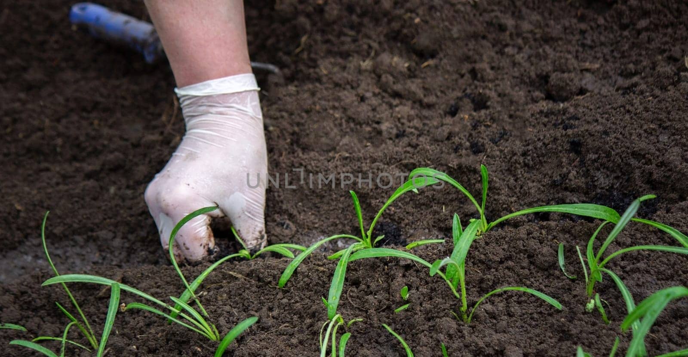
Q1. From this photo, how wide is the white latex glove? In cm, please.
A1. 8.5 cm

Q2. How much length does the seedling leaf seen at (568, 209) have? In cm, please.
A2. 8.5 cm

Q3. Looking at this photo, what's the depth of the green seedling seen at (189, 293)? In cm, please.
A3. 46.1 cm

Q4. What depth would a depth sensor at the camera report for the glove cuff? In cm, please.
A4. 58.6 cm

